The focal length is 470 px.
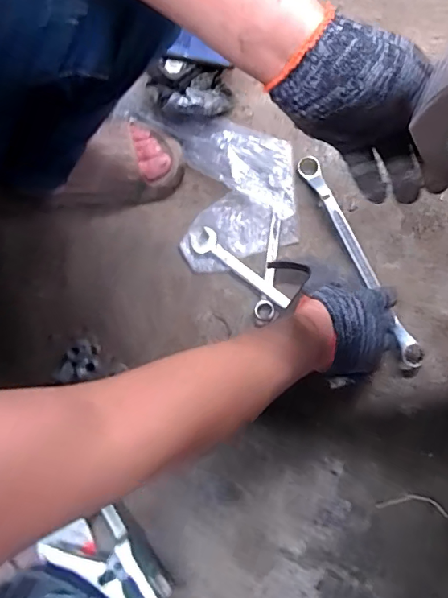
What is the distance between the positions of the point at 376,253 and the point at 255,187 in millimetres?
196

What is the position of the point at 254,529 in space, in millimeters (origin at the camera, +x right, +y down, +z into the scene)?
(48, 280, 633)

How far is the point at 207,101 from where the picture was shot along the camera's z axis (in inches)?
24.90

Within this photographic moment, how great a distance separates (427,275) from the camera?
613 mm

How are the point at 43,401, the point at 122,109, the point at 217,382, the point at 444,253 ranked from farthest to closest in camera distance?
the point at 122,109 → the point at 444,253 → the point at 217,382 → the point at 43,401

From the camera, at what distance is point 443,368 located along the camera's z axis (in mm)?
605

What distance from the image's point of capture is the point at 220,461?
63.9 centimetres

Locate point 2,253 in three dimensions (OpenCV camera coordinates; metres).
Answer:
(-0.304, -0.075, 0.733)

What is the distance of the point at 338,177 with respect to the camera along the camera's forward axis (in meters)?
0.634

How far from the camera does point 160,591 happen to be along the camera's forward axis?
606 mm

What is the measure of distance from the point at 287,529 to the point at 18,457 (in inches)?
17.14

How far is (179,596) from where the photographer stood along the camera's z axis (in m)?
0.632

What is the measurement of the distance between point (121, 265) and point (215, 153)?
8.09 inches

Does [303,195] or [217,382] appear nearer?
[217,382]

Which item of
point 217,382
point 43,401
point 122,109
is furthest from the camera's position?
point 122,109

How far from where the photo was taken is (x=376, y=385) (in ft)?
2.025

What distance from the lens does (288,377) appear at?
0.449 metres

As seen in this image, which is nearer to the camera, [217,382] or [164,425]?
[164,425]

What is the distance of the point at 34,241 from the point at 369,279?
0.484m

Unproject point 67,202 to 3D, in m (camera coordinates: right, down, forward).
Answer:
(-0.210, -0.144, 0.693)

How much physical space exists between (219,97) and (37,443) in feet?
1.674

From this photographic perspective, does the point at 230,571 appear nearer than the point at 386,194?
No

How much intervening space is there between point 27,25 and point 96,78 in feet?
0.181
